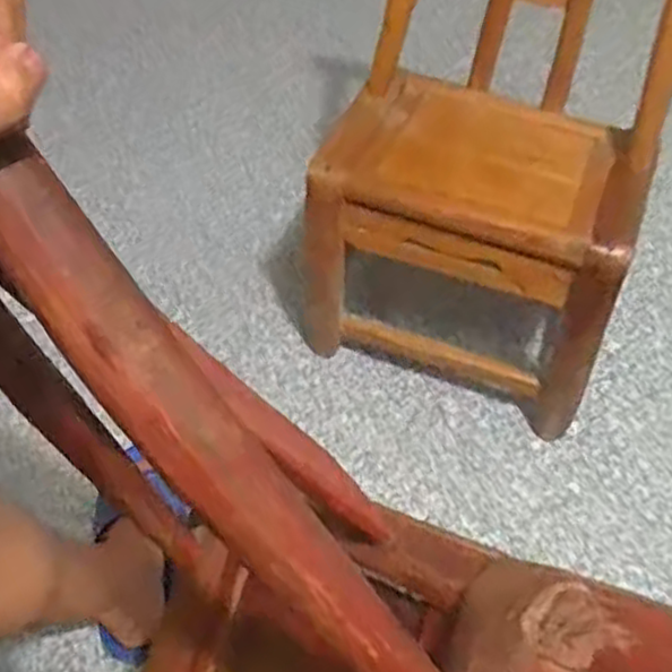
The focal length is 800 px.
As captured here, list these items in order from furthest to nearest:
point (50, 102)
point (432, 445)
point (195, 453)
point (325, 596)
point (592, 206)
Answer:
point (50, 102)
point (432, 445)
point (592, 206)
point (325, 596)
point (195, 453)

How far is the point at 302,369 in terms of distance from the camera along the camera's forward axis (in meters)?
1.093

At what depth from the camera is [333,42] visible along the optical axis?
1.645 meters

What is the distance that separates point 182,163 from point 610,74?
789 millimetres

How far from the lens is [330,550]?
328mm

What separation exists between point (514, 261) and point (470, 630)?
544 mm

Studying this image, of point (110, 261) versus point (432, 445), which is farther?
point (432, 445)

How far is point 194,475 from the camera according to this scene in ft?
0.990

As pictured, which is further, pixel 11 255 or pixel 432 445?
pixel 432 445

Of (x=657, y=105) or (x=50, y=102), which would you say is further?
(x=50, y=102)

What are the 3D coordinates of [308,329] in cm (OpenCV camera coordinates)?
(-4.1, -1.0, 113.6)

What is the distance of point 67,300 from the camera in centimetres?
27.3

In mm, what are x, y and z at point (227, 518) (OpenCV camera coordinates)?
(-42, 71, 310)

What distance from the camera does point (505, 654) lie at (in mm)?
380

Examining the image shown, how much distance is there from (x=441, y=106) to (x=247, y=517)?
2.579 feet

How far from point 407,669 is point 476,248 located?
1.956 ft

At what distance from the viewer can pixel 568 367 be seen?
924 millimetres

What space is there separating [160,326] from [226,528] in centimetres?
8.5

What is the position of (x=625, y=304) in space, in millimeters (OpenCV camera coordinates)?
(412, -46, 1163)

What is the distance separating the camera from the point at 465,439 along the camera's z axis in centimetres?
103.2

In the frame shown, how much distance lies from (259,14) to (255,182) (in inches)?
22.02

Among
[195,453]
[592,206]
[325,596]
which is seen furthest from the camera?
[592,206]

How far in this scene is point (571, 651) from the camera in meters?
0.382
